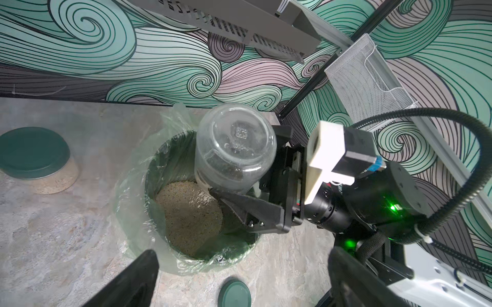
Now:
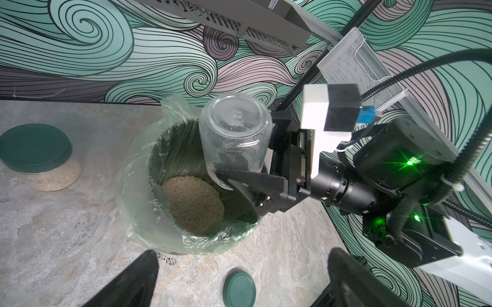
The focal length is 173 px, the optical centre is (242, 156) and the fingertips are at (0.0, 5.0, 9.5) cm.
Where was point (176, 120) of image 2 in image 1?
[175, 131]
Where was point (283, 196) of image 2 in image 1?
[279, 226]
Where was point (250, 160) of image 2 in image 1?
[249, 184]
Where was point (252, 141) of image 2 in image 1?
[254, 168]
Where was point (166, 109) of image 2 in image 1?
[166, 120]
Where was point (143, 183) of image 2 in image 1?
[138, 202]
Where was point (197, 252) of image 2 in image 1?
[192, 274]
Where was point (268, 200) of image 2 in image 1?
[262, 226]
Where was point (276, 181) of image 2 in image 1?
[273, 210]
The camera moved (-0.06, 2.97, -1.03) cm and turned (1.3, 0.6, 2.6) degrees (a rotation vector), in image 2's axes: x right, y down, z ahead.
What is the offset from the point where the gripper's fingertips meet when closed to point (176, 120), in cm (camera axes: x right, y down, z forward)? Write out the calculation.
In image 1: (175, 131)
Lens distortion: small
Corrected for the turn = (175, 131) rotated by (-1.3, -0.6, -2.6) degrees = (172, 138)
Shift in y = 138 - 120 = 18 px
Pixels from centre = 138 - 156 = -18 px
Depth = (focal length * move down - pixels from centre * move ahead) / shift = (173 * 2.97 - (-18) * (-1.03)) / 18 = (513.81 - 18.54) / 18 = 495.27 / 18 = 27.5 cm
Right of the camera ≈ -10.7 cm
Down from the camera ≈ -5.5 cm
Offset = (right, down, depth) - fingertips = (-10.7, -5.5, 27.5) - (0.0, 5.0, 9.5) = (-10.7, -10.5, 18.0) cm
If I closed now, would that point be between the fingertips? no
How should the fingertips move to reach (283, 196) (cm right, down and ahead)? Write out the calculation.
In image 1: (279, 226)
Lens distortion: small
Corrected for the turn = (279, 226) rotated by (-1.3, -0.6, -2.6) degrees = (281, 229)
Shift in y = 229 - 196 = 33 px
Pixels from centre = 229 - 156 = 73 px
Depth = (focal length * move down - pixels from centre * move ahead) / shift = (173 * 2.97 - 73 * (-1.03)) / 33 = (513.81 - (-75.19)) / 33 = 589 / 33 = 17.8 cm
Right of the camera ≈ 4.2 cm
Down from the camera ≈ 3.8 cm
Offset = (right, down, depth) - fingertips = (4.2, 3.8, 17.8) - (0.0, 5.0, 9.5) = (4.2, -1.2, 8.3) cm
If I closed now, would that point be between the fingertips? no
